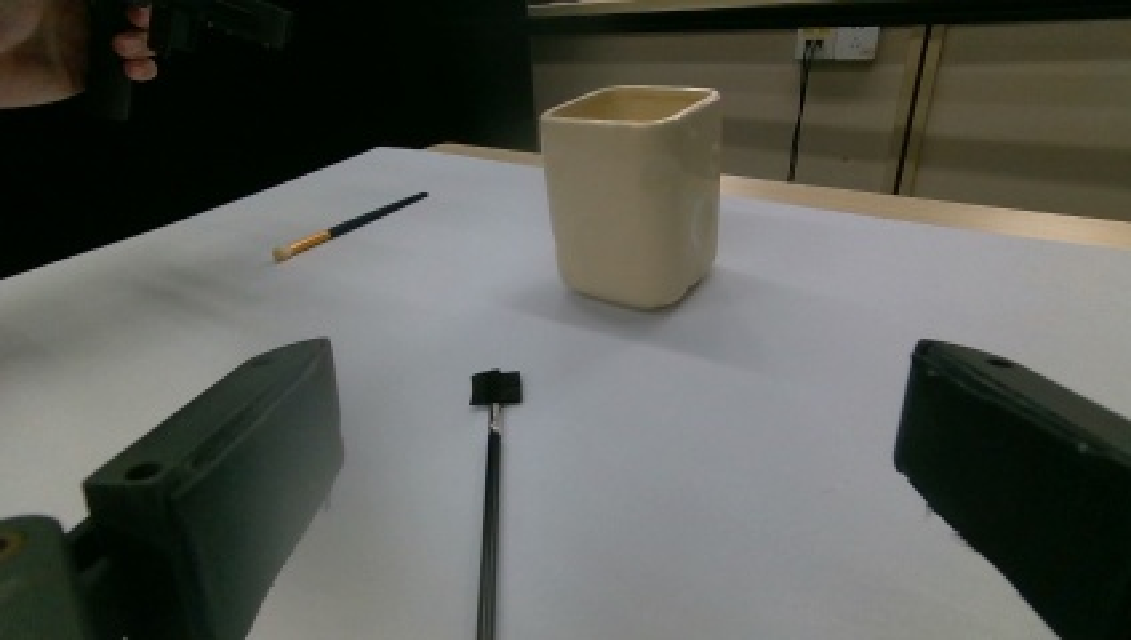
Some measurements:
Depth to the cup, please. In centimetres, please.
approximately 29.5 cm
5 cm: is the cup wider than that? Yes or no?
yes
